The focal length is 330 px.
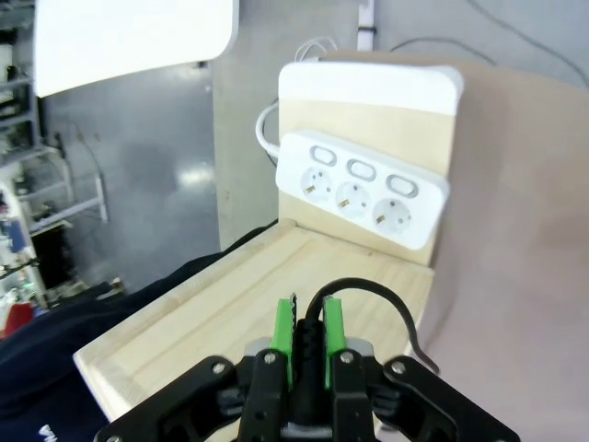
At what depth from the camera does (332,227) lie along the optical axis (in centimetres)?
39.6

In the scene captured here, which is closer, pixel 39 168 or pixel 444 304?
pixel 444 304

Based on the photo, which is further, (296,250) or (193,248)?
(193,248)

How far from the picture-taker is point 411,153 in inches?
12.29

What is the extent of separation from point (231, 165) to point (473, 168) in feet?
5.36

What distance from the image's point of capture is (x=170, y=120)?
202.2 cm

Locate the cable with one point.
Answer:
(369,284)

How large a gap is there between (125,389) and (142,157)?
98.47 inches

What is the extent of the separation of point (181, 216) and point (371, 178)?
2188 millimetres

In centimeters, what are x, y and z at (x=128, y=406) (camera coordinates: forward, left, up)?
(17.3, 10.7, -11.4)

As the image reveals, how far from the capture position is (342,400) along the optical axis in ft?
0.27

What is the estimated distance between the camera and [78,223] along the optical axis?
3621 millimetres

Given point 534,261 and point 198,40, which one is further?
point 198,40

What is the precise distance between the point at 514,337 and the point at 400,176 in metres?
0.28

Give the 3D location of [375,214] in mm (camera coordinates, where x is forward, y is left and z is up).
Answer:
(315, -78, 14)

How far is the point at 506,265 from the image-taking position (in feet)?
1.13

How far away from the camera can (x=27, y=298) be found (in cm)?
276.6

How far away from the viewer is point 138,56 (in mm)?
567
